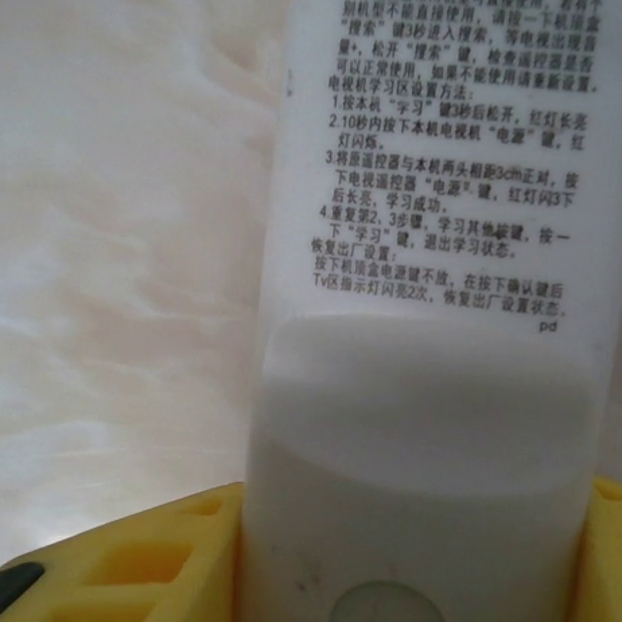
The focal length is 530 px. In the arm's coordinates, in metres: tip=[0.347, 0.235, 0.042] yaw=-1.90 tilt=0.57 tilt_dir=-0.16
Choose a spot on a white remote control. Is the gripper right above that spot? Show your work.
White remote control: at (447, 313)
Where the gripper would land: (382, 504)
Offset right in the picture ≈ 0.012 m
Offset up in the picture ≈ 0.030 m
Picture right, in the arm's axes = (cos(yaw), sin(yaw)) = (cos(-1.90), sin(-1.90)) = (-0.323, -0.946)
Picture up, in the arm's axes = (-sin(yaw), cos(yaw)) = (0.946, -0.323)
Move = offset right × picture right + offset up × picture up = 0.012 × (-0.323, -0.946) + 0.030 × (0.946, -0.323) = (0.025, -0.021) m
New position = tip + move = (0.347, 0.235) + (0.025, -0.021) = (0.372, 0.214) m
Distance to move = √(0.025² + (-0.021)²) = 0.033 m
Lined up (within 0.02 m)? 0.033 ≥ 0.02, so no
